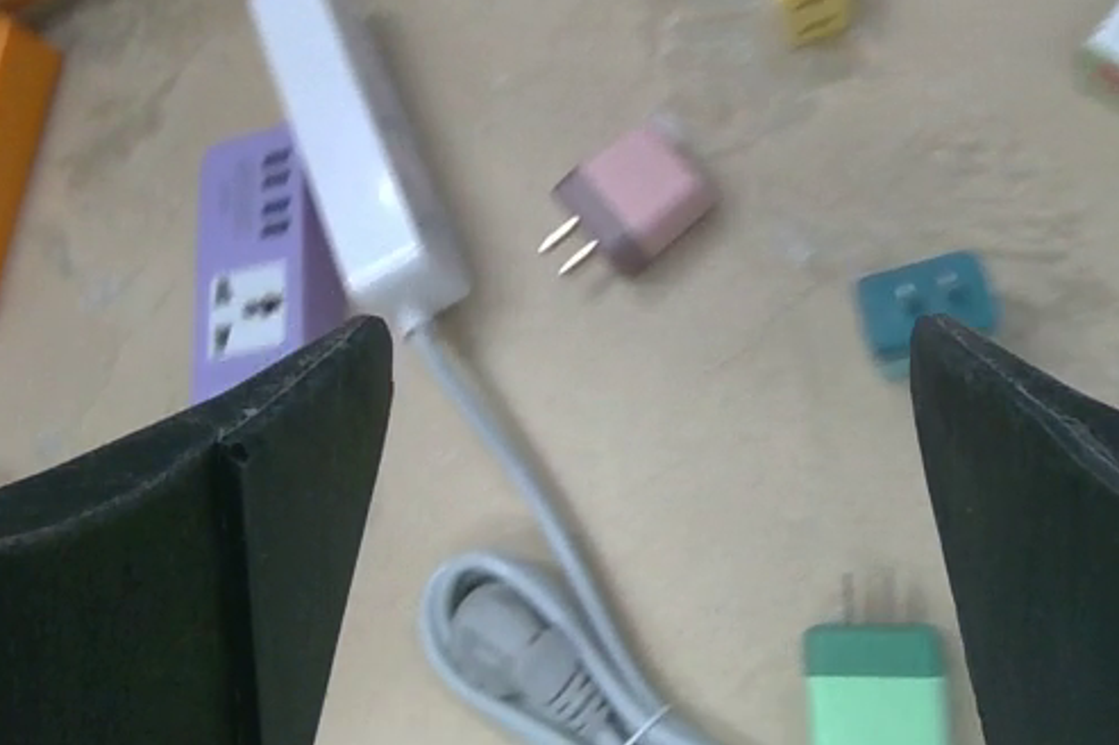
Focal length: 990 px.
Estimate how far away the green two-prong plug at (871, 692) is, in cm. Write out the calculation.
True size ≈ 4.0 cm
Edges: (809, 692), (947, 692)
Size in pixels = 947 - 809 = 138 px
Distance = focal length × true size / size in pixels = 990 × 4.0 / 138 = 28.7 cm
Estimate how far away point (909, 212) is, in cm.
36.3
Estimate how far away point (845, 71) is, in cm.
38.8
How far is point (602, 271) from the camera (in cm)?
38.4
